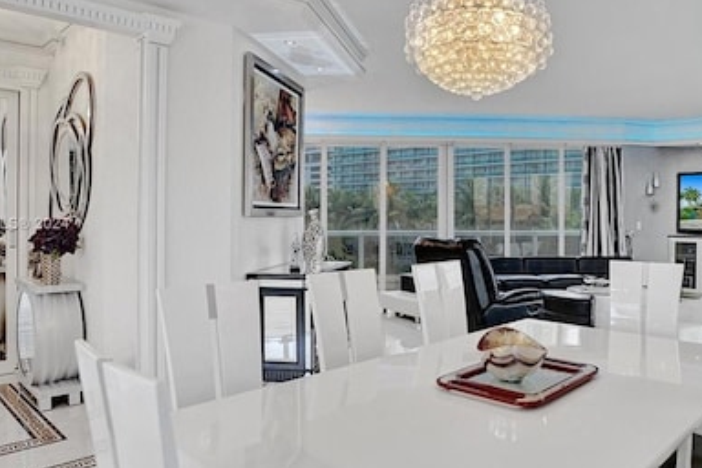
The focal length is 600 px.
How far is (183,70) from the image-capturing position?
3.75 meters

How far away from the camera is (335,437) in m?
1.50

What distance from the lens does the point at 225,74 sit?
381 centimetres

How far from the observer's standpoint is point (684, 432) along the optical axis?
4.80 feet

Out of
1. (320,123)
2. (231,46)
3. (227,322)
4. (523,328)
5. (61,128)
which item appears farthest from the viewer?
(320,123)

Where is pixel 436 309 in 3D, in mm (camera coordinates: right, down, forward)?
(431, 378, 2978)

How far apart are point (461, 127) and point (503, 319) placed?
3.64 meters

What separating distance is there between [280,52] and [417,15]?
1.98 metres

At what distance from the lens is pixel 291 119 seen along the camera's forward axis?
4760 millimetres

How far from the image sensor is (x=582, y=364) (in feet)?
6.84

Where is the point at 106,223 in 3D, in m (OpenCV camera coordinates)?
(-1.52, -0.07, 4.01)

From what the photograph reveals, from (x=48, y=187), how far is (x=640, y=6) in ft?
15.0

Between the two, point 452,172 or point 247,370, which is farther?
point 452,172

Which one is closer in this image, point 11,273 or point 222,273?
point 222,273

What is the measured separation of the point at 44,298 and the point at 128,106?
1403 mm

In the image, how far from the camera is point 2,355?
4.93 meters

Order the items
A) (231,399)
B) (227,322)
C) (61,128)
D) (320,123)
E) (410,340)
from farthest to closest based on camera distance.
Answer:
(320,123) → (410,340) → (61,128) → (227,322) → (231,399)

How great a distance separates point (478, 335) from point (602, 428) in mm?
1294

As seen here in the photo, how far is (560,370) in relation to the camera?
201 centimetres

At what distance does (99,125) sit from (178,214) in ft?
3.01

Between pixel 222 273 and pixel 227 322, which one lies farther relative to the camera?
pixel 222 273

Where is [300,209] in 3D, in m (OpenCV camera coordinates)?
(-0.40, -0.21, 5.06)

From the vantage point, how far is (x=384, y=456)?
137 centimetres
